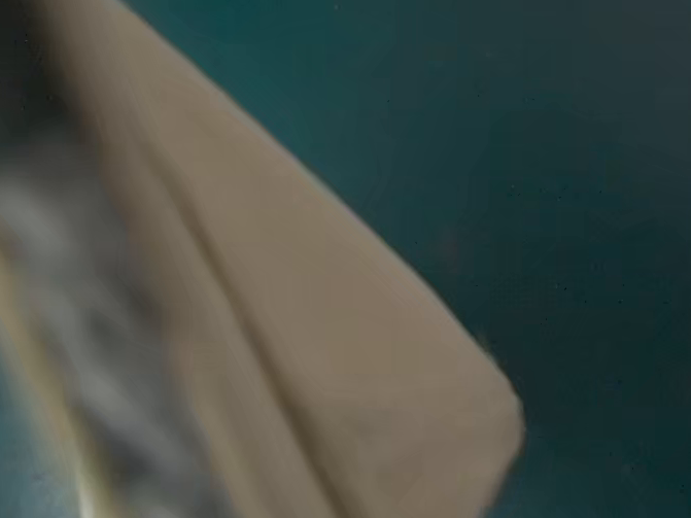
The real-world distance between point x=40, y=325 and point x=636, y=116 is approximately 311 mm.
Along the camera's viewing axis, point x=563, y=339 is 292 mm out.
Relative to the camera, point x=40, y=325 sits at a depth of 62 mm.
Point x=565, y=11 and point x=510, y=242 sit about 122 mm from each other.
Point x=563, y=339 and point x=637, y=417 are 40 mm apart.
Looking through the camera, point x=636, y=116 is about 317 mm away.
